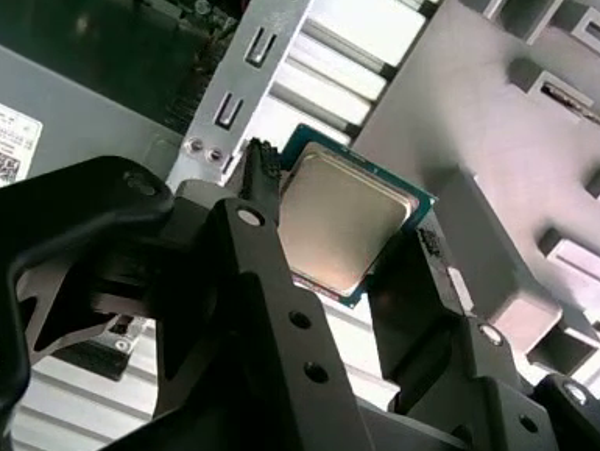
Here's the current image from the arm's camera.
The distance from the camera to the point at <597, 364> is 462mm.
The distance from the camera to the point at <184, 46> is 306mm.
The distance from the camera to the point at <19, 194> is 90mm.
